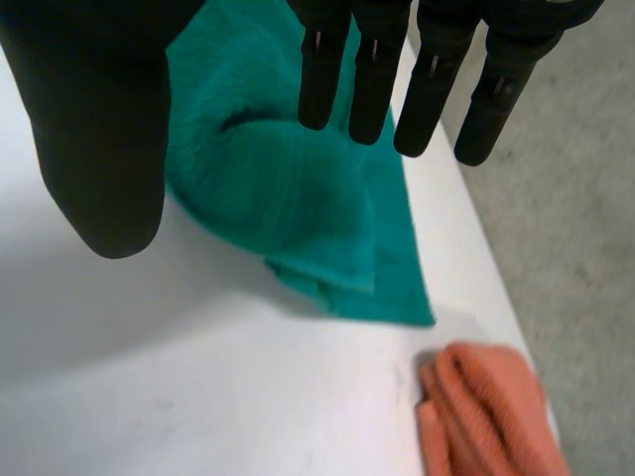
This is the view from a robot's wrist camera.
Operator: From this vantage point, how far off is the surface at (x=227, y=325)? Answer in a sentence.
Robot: It's about 21.2 cm away.
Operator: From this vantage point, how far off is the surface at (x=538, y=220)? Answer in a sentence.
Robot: It's about 58.7 cm away.
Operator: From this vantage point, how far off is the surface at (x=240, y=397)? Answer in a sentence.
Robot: It's about 20.3 cm away.
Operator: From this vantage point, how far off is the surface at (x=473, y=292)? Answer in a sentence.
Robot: It's about 50.4 cm away.
